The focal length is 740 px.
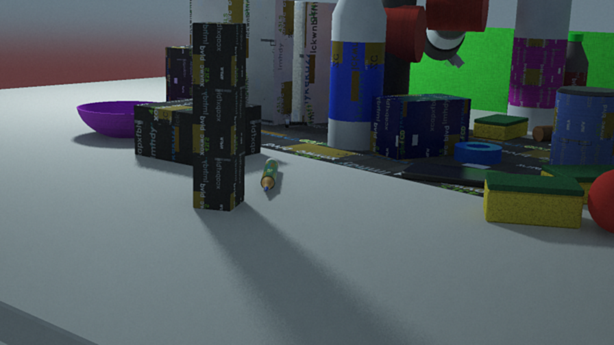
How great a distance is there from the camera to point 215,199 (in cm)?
71.7

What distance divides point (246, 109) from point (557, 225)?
43.5 cm

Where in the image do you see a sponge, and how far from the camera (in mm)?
(533, 200), 694 mm

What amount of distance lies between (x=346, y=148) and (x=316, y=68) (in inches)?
9.82

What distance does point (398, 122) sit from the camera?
0.973m

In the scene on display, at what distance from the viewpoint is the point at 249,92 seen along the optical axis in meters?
1.247

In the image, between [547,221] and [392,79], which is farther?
[392,79]

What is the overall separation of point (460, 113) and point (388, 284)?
52.8cm

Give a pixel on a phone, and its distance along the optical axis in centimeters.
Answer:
(447, 174), 86.7 centimeters

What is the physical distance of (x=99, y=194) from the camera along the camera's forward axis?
30.21 inches

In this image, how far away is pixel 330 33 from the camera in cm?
124.6

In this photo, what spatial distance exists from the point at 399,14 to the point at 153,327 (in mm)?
759

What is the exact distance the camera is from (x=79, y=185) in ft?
2.620

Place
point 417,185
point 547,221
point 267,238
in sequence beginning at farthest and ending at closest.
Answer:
1. point 417,185
2. point 547,221
3. point 267,238

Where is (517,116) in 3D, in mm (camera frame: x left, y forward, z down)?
(-359, 1265, -96)

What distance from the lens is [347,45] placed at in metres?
1.015

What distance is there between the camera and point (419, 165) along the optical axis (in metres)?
0.912

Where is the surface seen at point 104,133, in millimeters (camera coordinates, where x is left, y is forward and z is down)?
(292, 1072, -56)

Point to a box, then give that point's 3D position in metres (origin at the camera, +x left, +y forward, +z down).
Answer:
(419,124), at (-0.149, 0.989, -0.063)

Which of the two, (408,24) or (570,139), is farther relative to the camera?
(408,24)
